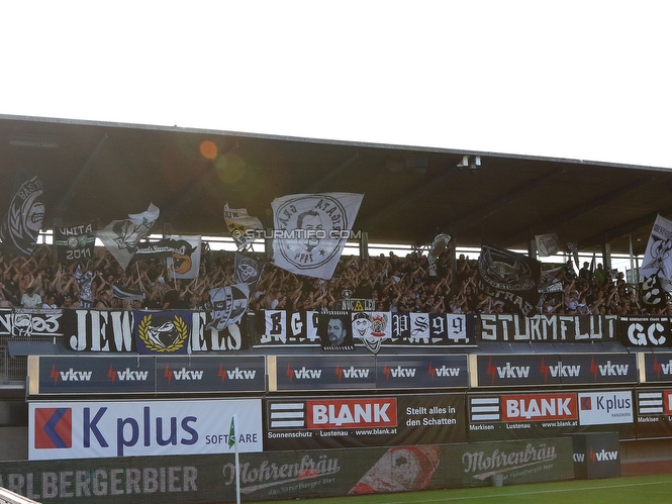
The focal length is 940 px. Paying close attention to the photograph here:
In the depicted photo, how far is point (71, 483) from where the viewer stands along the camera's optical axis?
61.3 feet

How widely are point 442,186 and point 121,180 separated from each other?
997cm

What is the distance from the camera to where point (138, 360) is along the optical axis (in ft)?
73.4

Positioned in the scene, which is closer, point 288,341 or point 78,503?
point 78,503

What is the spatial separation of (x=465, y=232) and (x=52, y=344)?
703 inches

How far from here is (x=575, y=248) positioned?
38928 mm

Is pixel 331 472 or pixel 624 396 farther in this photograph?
pixel 624 396

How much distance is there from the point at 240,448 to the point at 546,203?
50.8ft

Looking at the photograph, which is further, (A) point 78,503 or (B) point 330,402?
(B) point 330,402

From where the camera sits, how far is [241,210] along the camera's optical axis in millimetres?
29121

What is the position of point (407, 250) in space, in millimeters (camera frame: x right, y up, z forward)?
(2757, 42, 36490)

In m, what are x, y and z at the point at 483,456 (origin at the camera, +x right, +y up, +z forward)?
(3.57, -4.95, 23.17)

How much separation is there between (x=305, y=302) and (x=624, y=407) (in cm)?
973

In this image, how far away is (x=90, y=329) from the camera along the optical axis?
22631 millimetres

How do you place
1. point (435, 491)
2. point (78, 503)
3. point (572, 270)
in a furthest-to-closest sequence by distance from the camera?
point (572, 270)
point (435, 491)
point (78, 503)

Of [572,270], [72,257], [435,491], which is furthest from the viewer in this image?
[572,270]

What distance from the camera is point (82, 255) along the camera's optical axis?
26303 millimetres

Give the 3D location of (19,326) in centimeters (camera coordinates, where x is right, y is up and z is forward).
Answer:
(-751, -178, 2217)

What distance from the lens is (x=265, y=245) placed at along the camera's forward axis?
31.1 m

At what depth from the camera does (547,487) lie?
2272cm

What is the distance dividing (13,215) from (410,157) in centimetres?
1110

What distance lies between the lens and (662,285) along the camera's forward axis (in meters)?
32.1

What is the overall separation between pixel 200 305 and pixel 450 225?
11503 millimetres
